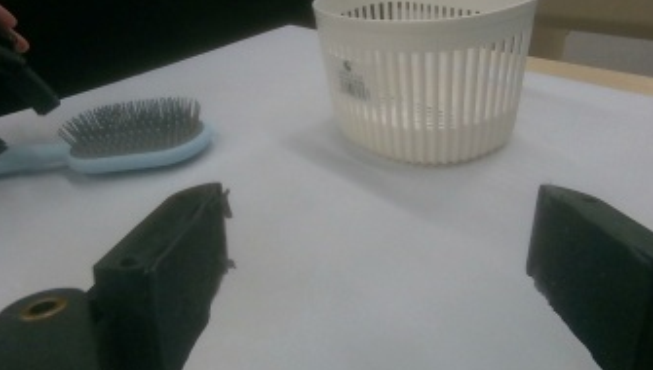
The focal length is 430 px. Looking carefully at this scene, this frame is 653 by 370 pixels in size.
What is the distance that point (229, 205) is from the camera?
284mm

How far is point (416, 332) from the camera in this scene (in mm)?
192

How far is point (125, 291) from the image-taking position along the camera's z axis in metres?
0.063

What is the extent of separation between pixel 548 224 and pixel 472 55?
0.610 ft

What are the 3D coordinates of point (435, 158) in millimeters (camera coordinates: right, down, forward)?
(76, -18, 291)

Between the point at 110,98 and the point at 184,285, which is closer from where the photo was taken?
the point at 184,285

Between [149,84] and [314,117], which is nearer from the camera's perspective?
[314,117]

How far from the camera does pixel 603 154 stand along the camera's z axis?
0.284 metres

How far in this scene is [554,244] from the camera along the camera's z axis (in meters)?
0.087

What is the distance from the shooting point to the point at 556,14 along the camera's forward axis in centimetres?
156.6

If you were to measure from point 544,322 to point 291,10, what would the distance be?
28.51 inches

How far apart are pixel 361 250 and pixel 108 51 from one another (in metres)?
0.519

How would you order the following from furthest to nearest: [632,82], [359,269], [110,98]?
[110,98] → [632,82] → [359,269]

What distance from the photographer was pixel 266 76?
0.469 metres

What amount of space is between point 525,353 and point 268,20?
70.4 cm

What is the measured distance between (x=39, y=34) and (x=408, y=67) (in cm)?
50.1

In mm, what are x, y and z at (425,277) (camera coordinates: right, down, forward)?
(51, 47, 217)

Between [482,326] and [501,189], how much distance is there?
105 millimetres

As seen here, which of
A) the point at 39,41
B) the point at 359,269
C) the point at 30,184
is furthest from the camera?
the point at 39,41

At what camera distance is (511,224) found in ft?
0.785

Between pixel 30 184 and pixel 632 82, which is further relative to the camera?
pixel 632 82

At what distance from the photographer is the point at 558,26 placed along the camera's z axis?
1.579m

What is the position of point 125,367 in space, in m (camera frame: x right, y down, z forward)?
(-0.031, 0.028, 0.066)
